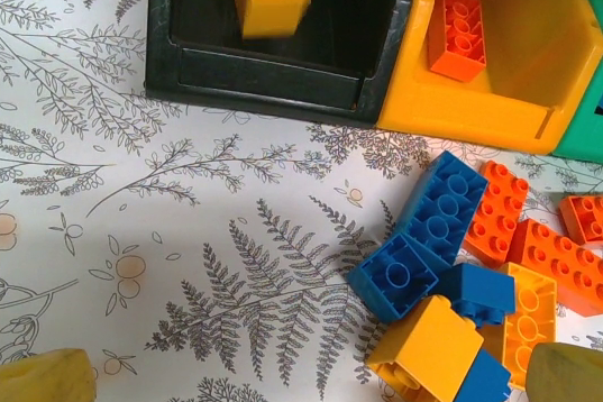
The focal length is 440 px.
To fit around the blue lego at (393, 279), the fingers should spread 0.036 meters.
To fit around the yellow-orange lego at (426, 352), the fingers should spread 0.050 meters.
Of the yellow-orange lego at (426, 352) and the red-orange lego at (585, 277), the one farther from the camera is the red-orange lego.
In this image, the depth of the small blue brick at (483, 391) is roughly 0.195 meters.
